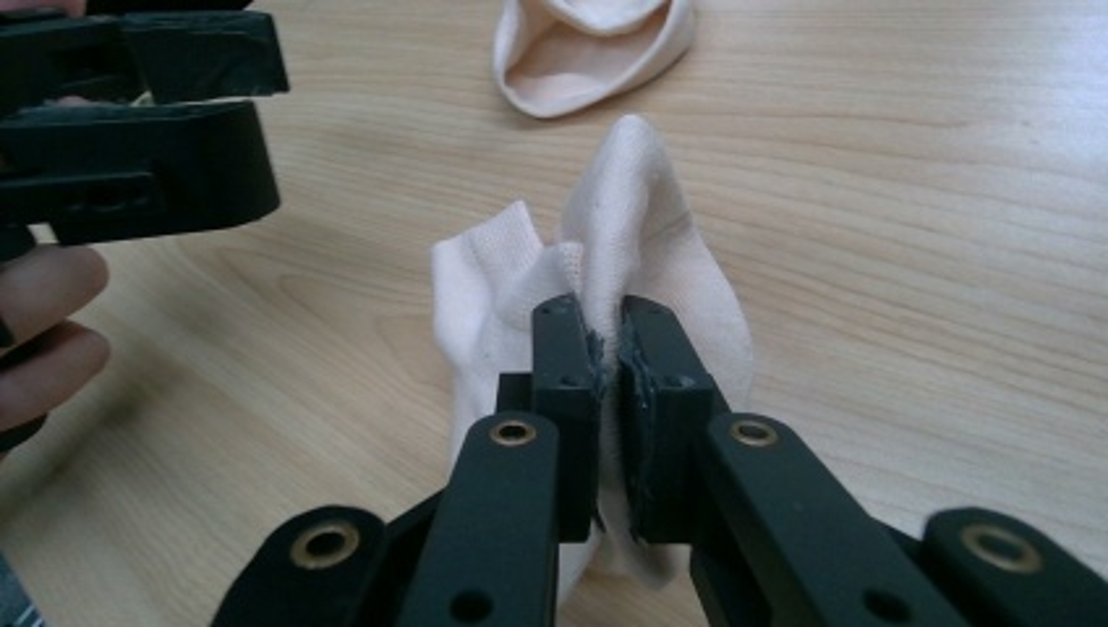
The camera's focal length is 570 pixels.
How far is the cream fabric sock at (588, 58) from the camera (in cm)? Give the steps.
Actual size ≈ 7.4 cm
Opposite edges: (495, 58), (678, 58)
Apparent size = 678 - 495 = 183 px
Distance = focal length × actual size / apparent size = 570 × 7.4 / 183 = 23.0 cm
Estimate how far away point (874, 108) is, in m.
0.182
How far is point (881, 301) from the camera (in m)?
0.145
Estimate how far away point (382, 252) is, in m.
0.216
